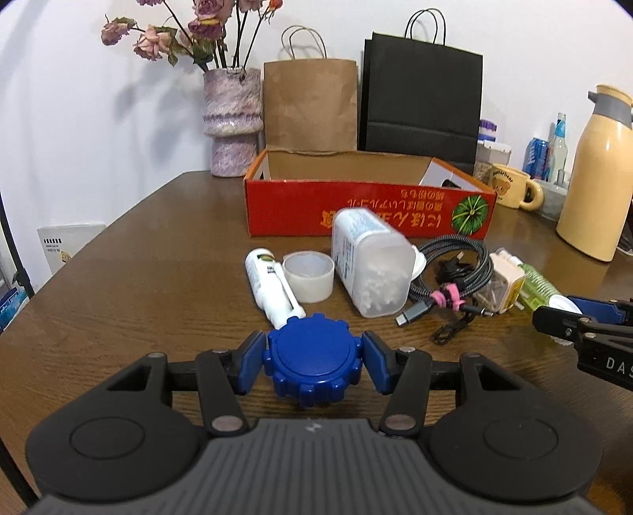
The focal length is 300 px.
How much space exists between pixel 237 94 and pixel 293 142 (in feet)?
0.55

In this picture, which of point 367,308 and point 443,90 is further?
point 443,90

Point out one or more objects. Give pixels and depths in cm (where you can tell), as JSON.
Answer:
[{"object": "brown paper bag", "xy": [311, 104], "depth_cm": 56.7}, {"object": "coiled braided cable", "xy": [451, 273]}, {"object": "translucent tape roll", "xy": [309, 275]}, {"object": "blue ribbed cap", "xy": [313, 357], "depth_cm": 13.4}, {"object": "brown table", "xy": [158, 277], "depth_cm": 27.5}, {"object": "open red cardboard box", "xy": [389, 194], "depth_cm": 33.1}]

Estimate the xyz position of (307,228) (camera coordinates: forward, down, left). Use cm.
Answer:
(35.1, -4.3, 0.8)

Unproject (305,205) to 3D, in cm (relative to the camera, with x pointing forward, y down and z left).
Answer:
(33.4, -6.7, 1.1)

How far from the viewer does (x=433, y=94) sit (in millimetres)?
502

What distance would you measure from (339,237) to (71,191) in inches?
38.65

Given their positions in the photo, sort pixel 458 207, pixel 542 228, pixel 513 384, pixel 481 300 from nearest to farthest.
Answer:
pixel 513 384
pixel 481 300
pixel 458 207
pixel 542 228

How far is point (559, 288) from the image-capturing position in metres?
0.27

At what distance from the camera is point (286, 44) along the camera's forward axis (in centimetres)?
54.5

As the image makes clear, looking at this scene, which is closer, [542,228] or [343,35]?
[542,228]

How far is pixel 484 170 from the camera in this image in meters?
0.58

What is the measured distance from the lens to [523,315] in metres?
0.23

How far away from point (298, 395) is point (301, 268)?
0.15 metres

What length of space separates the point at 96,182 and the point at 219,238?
0.70 m

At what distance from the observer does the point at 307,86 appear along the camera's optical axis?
0.55 metres

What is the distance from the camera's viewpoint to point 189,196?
0.50m

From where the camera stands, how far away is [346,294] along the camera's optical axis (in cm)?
25.9
